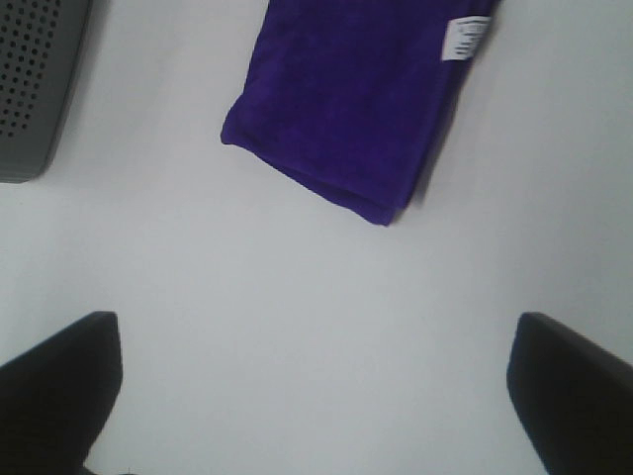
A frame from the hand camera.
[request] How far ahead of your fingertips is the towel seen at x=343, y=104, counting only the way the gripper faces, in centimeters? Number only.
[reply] 26.6
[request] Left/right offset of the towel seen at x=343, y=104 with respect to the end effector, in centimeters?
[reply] right by 2.5
